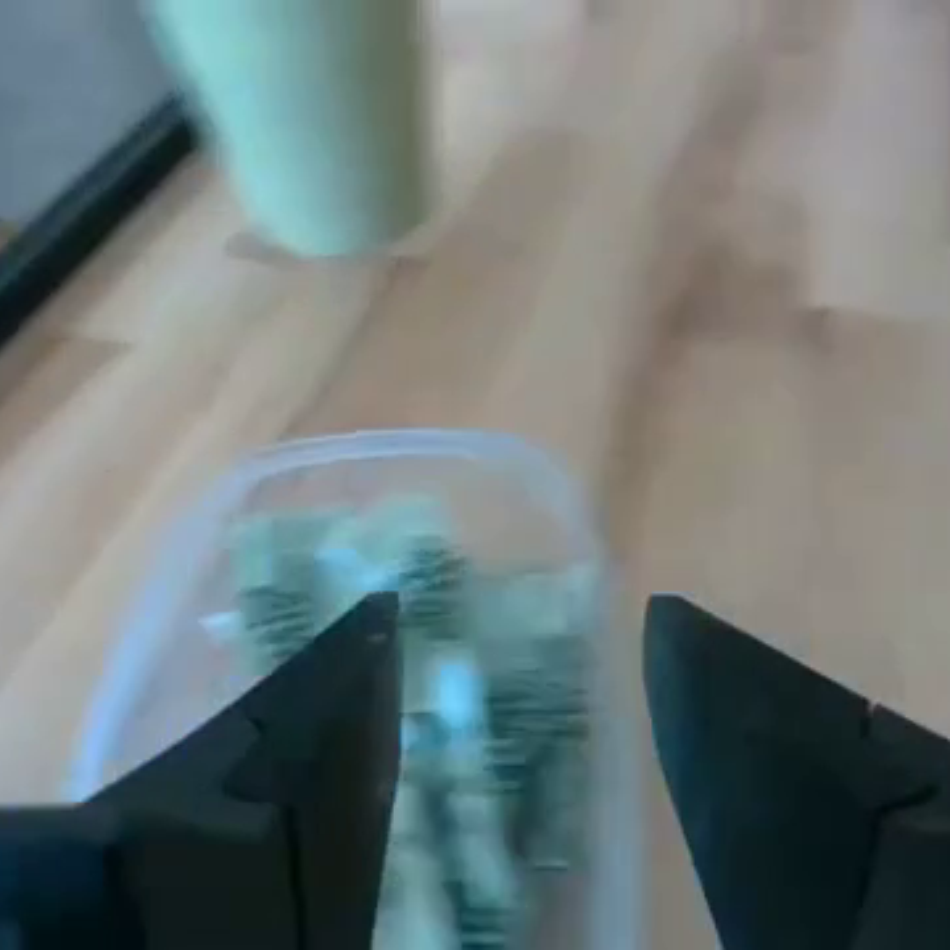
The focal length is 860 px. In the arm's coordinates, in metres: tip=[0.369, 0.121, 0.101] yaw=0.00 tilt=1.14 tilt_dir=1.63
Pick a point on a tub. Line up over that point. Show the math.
Tub: at (386, 571)
Where the gripper would land: (545, 805)
Offset right in the image ≈ -0.027 m
Offset up in the image ≈ 0.042 m
Image right, in the arm's axes = (cos(yaw), sin(yaw)) = (cos(0.00), sin(0.00)) = (1.000, 0.000)
Image up, in the arm's axes = (-sin(yaw), cos(yaw)) = (0.000, 1.000)
Move = offset right × image right + offset up × image up = -0.027 × (1.000, 0.000) + 0.042 × (0.000, 1.000) = (-0.027, 0.042) m
Goal = tip + move = (0.369, 0.121) + (-0.027, 0.042) = (0.342, 0.163) m
Distance to move = √((-0.027)² + 0.042²) = 0.050 m
Already lined up (within 0.02 m)? 0.050 ≥ 0.02, so no
